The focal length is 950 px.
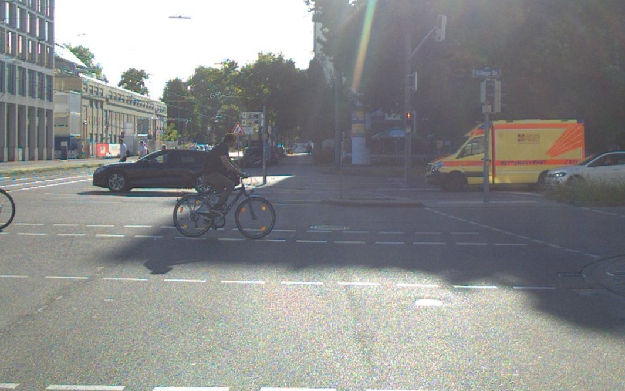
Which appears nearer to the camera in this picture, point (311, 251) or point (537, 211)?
point (311, 251)

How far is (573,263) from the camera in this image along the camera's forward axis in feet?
44.7

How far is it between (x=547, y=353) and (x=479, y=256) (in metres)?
6.98

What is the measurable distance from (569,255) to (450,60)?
2996 centimetres

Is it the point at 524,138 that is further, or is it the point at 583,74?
the point at 583,74

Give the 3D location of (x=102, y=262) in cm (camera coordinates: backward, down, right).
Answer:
(-1297, 85, -285)

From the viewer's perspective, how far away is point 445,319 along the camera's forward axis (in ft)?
29.9

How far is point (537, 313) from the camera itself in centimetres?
951

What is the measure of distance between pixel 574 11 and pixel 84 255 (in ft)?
105

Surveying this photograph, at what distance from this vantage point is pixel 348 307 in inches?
383

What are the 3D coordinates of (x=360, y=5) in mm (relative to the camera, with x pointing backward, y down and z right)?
(-50351, -9696, 2590)

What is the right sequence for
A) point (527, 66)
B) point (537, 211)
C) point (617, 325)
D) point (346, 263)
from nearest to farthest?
point (617, 325) < point (346, 263) < point (537, 211) < point (527, 66)

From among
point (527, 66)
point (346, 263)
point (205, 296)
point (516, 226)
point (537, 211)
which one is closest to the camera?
point (205, 296)

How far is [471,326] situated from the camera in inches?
351

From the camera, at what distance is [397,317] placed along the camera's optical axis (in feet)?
30.1

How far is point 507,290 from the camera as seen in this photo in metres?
11.1

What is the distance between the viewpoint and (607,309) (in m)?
9.95

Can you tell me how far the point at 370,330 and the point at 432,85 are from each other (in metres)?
37.1

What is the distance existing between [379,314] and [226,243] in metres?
6.67

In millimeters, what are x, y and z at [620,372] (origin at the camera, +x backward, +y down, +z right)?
(-7010, 1243, 2271)

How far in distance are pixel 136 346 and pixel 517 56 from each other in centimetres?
3737

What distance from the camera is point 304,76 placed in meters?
79.0
